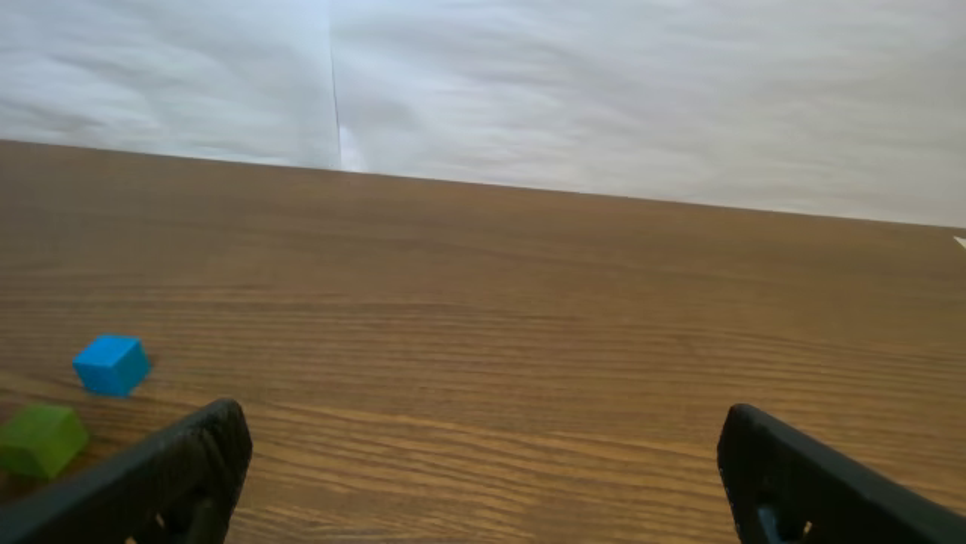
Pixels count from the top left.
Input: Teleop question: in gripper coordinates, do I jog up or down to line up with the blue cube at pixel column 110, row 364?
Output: down
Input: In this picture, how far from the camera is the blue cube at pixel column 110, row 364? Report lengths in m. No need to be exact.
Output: 0.30 meters
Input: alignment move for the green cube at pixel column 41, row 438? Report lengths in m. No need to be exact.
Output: left by 0.23 meters, then down by 0.12 meters
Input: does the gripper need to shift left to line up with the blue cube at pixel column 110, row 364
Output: yep
